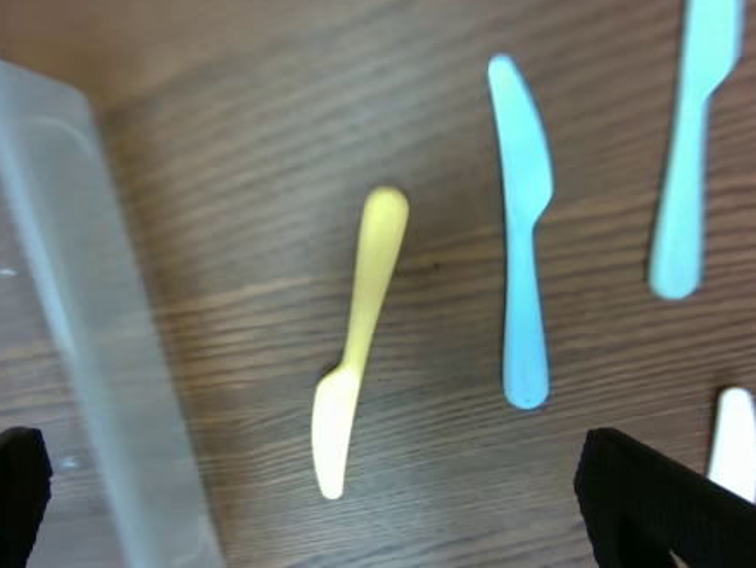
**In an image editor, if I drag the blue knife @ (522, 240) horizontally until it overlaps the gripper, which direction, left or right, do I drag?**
Left.

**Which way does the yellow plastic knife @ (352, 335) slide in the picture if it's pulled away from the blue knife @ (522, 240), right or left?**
Left.

